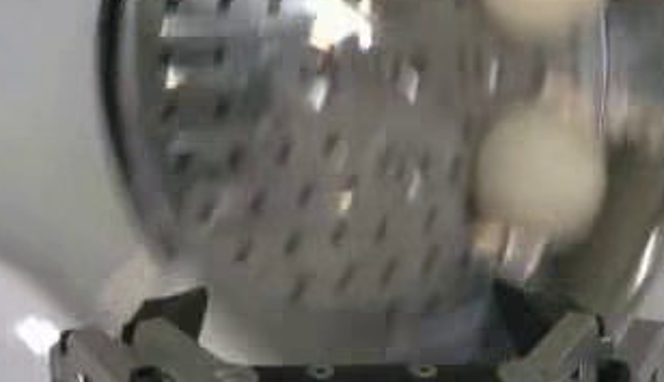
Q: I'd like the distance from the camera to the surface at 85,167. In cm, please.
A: Roughly 44.6 cm.
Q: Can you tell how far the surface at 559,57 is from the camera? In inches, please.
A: 15.7 in from the camera.
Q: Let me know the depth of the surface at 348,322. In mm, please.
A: About 374 mm from the camera.
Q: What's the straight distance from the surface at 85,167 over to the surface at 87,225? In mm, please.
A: It's about 37 mm.
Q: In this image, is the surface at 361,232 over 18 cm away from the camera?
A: yes
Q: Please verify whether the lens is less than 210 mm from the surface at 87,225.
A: no
